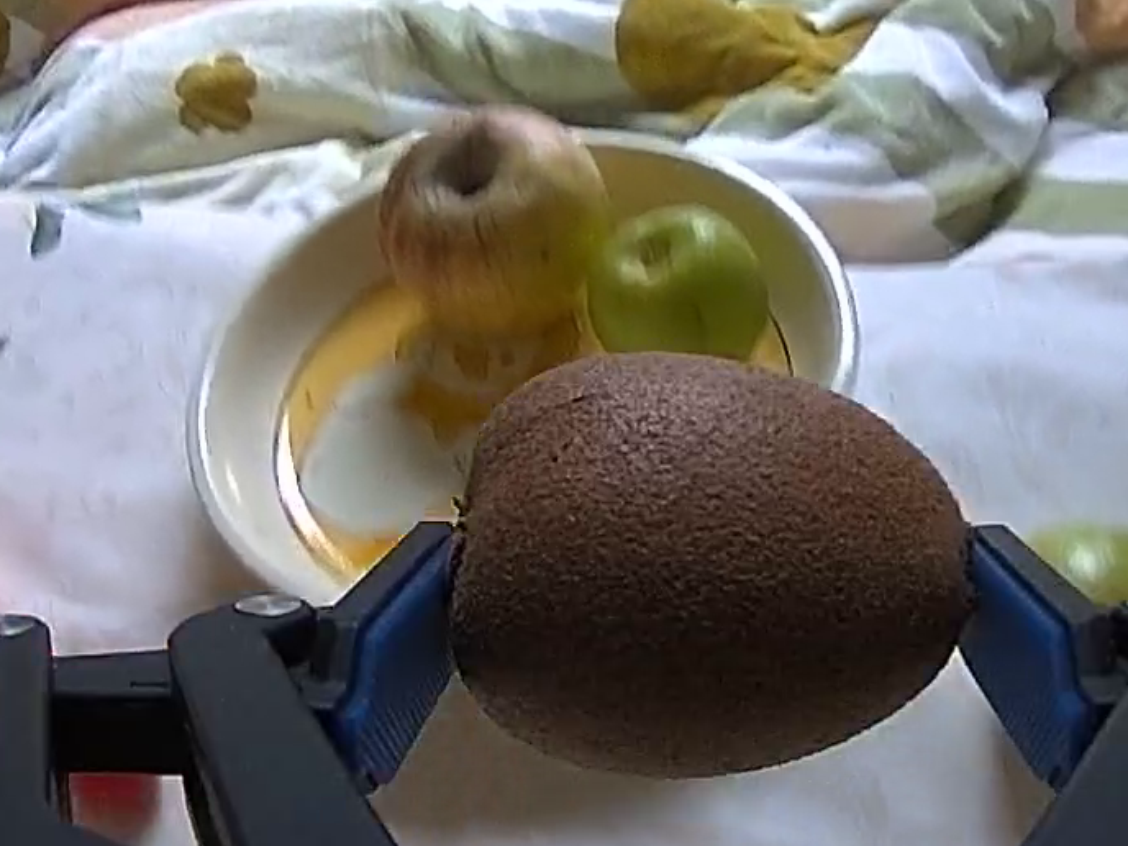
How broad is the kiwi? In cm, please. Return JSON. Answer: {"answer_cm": 5.2}
